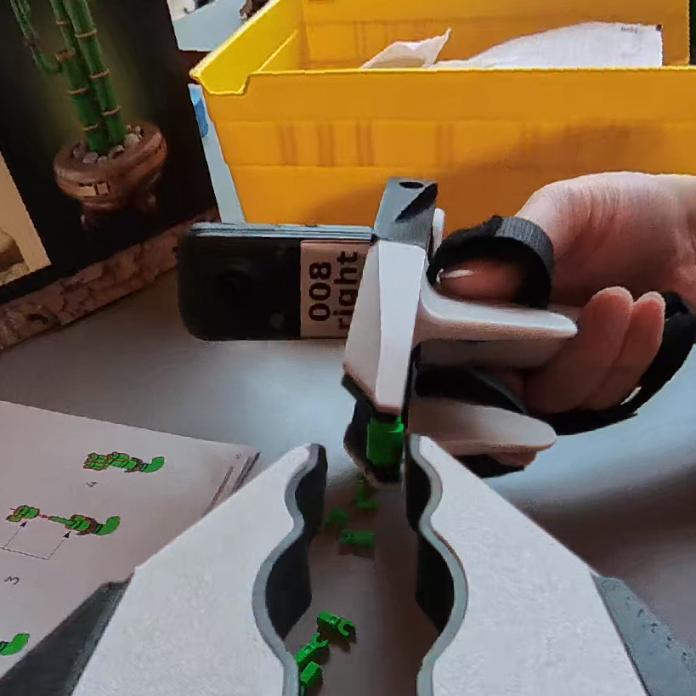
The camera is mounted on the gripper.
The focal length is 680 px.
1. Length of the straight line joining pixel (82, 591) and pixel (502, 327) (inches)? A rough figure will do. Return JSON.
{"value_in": 8}
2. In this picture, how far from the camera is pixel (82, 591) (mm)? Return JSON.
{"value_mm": 260}
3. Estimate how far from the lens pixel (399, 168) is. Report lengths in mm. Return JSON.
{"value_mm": 436}
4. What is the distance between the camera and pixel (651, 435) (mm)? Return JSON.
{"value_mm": 304}
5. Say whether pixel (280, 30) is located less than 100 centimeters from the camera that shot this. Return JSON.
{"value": true}
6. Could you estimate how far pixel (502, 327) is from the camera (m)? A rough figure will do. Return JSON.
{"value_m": 0.18}
